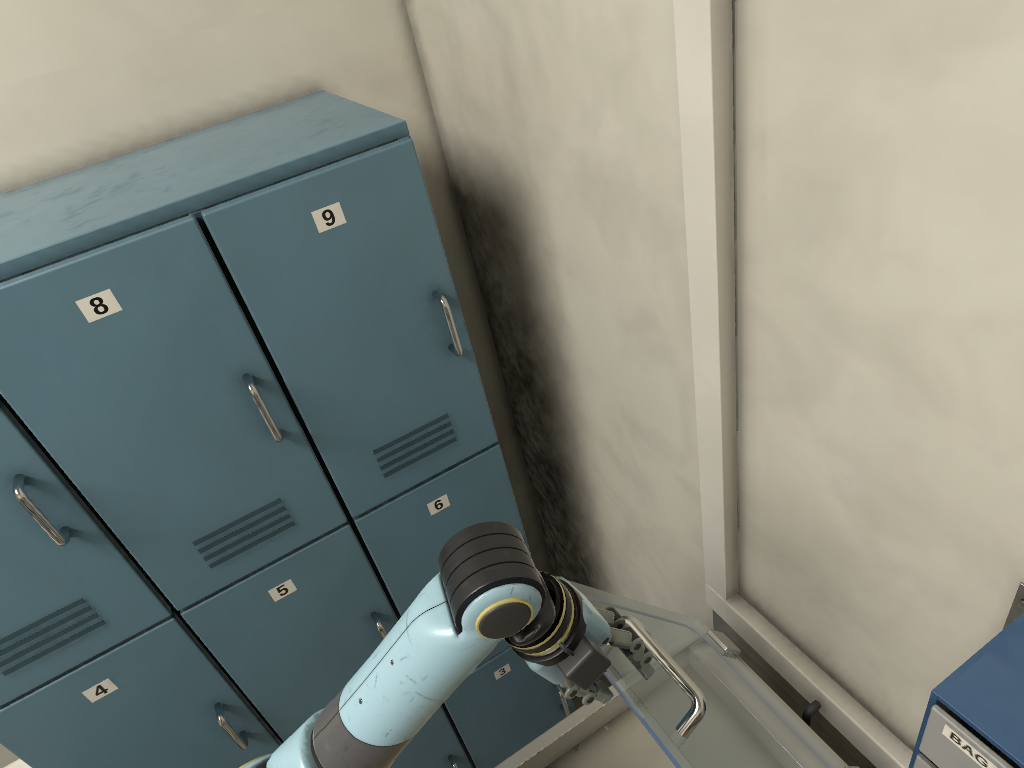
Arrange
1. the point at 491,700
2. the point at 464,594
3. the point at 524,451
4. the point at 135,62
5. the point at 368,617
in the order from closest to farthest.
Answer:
1. the point at 464,594
2. the point at 135,62
3. the point at 368,617
4. the point at 491,700
5. the point at 524,451

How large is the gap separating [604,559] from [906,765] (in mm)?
857

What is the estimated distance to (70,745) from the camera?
42.25 inches

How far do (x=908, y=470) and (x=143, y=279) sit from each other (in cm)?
89.6

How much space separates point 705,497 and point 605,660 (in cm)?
52.6

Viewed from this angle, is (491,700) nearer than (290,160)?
No

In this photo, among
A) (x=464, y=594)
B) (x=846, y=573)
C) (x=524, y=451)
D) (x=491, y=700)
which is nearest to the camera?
(x=464, y=594)

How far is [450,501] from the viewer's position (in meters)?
1.245

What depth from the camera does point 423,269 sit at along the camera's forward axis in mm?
1012

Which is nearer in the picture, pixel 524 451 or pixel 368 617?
pixel 368 617

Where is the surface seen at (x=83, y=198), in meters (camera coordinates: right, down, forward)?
(-0.596, -0.258, 0.938)

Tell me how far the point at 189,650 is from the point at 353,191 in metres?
0.790

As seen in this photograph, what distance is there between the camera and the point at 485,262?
148.4 cm

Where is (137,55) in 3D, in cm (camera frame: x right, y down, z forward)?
(-60.5, -53.0, 108.8)

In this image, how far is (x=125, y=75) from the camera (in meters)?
1.091

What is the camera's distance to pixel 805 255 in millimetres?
675

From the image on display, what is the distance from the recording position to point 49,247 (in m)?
0.786

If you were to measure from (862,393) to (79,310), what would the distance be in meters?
0.894

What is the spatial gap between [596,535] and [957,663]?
3.127ft

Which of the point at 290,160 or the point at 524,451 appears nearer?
the point at 290,160

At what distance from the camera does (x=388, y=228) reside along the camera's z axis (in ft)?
3.140

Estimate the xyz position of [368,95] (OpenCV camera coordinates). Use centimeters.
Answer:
(-27.4, -55.1, 128.6)

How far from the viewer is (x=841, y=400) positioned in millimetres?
721
